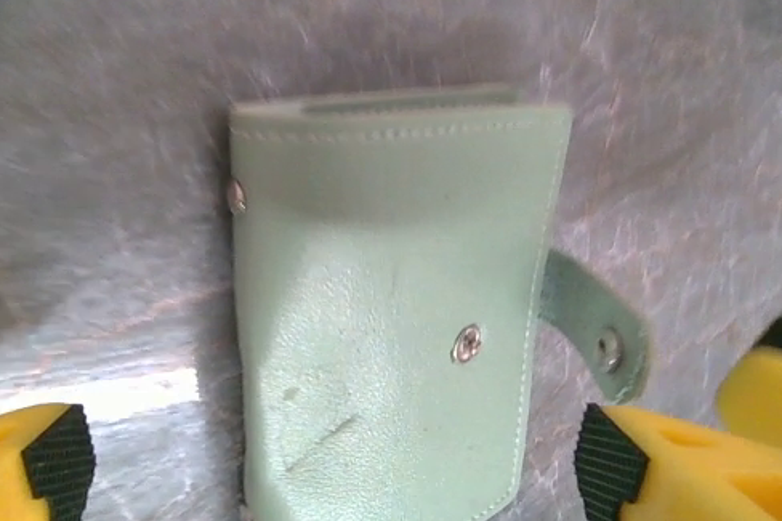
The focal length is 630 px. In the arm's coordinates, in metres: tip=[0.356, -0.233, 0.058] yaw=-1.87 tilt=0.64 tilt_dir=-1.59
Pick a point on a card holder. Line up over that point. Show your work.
Card holder: pixel (382, 329)
Where the gripper would land: (232, 345)
Offset right in the picture ≈ 0.028 m
Offset up in the picture ≈ -0.001 m
Picture right, in the arm's axes = (cos(yaw), sin(yaw)) = (cos(-1.87), sin(-1.87)) = (-0.295, -0.956)
Picture up, in the arm's axes = (-sin(yaw), cos(yaw)) = (0.956, -0.295)
Move = offset right × picture right + offset up × picture up = 0.028 × (-0.295, -0.956) + (-0.001) × (0.956, -0.295) = (-0.009, -0.026) m
Target = tip + move = (0.356, -0.233) + (-0.009, -0.026) = (0.347, -0.259) m
Length of the move = √((-0.009)² + (-0.026)²) = 0.028 m
Lined up before the move (within 0.02 m)? 0.028 ≥ 0.02, so no
